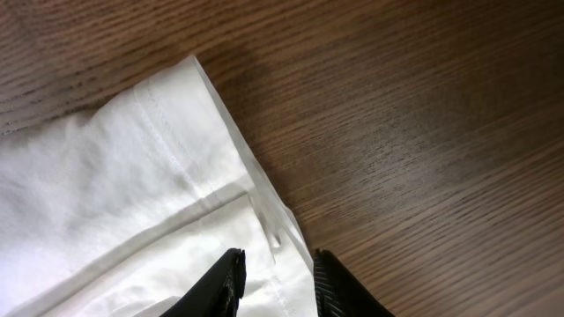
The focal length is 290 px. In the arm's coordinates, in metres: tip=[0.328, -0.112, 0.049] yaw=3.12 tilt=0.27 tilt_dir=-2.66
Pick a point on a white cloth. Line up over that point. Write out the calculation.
White cloth: pixel (137, 193)
Going straight down, the gripper lands at: (253, 194)
Gap right in the image ≈ -0.055 m
Gap up in the image ≈ 0.004 m
Image right, in the arm's axes = (cos(yaw), sin(yaw)) = (cos(3.12), sin(3.12)) = (-1.000, 0.022)
Image up, in the arm's axes = (-sin(yaw), cos(yaw)) = (-0.022, -1.000)
Move = gap right × image right + gap up × image up = -0.055 × (-1.000, 0.022) + 0.004 × (-0.022, -1.000) = (0.055, -0.005) m
Goal = tip + move = (0.328, -0.112) + (0.055, -0.005) = (0.383, -0.117) m
Distance to move = √(0.055² + (-0.005)²) = 0.055 m
Lined up before the move (within 0.02 m)? 0.055 ≥ 0.02, so no
